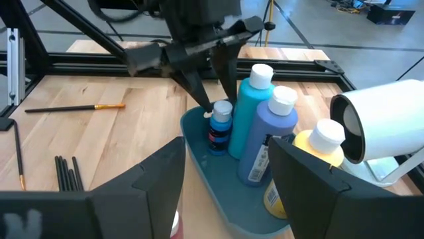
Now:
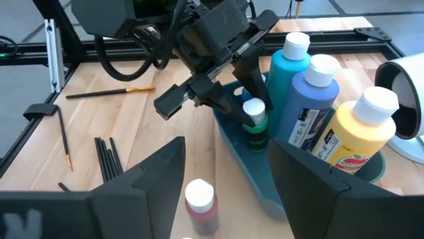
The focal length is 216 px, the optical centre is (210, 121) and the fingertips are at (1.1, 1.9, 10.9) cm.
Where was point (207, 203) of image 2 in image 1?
[174, 226]
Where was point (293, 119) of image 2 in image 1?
[258, 144]
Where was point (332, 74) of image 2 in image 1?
[292, 104]
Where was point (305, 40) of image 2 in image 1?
[269, 71]
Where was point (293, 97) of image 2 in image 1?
[257, 123]
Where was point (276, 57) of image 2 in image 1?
[243, 84]
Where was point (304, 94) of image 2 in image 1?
[267, 121]
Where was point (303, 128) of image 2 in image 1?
[266, 152]
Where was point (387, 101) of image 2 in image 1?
[336, 134]
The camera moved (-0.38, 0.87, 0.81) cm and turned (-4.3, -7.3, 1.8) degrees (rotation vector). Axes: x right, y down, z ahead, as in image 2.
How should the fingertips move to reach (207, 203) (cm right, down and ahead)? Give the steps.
In image 1: (174, 226)
Lens distortion: small
With the camera's turn undone = (174, 226) rotated by (4.3, 7.3, -1.8) degrees = (205, 206)
Parallax in y = 206 - 203 = 3 px, too small to triangulate
Depth ≈ 19.4 cm
Right of the camera = (x - centre x) * depth / focal length = (207 - 210) * 19.4 / 216 = -0.3 cm
Down from the camera = (y - centre y) * depth / focal length = (203 - 121) * 19.4 / 216 = 7.4 cm
Offset = (right, down, depth) - fingertips = (-0.3, 7.4, 19.4) - (1.1, 1.9, 10.9) = (-1.4, 5.5, 8.5) cm
Would the fingertips close on that exact spot? no
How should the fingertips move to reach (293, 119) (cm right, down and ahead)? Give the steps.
In image 1: (258, 144)
Lens distortion: small
With the camera's turn undone = (258, 144) rotated by (4.3, 7.3, -1.8) degrees = (288, 126)
Parallax in y = 126 - 119 = 7 px, too small to triangulate
Depth ≈ 25.2 cm
Right of the camera = (x - centre x) * depth / focal length = (293 - 210) * 25.2 / 216 = 9.7 cm
Down from the camera = (y - centre y) * depth / focal length = (119 - 121) * 25.2 / 216 = -0.2 cm
Offset = (right, down, depth) - fingertips = (9.7, -0.2, 25.2) - (1.1, 1.9, 10.9) = (8.6, -2.1, 14.3) cm
Would the fingertips close on that exact spot? no
